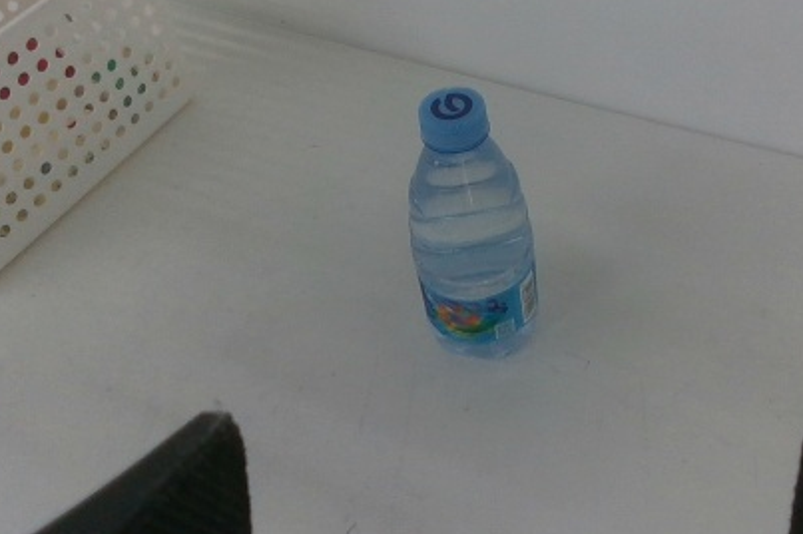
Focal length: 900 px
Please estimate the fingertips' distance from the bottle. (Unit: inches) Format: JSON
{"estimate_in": 12}
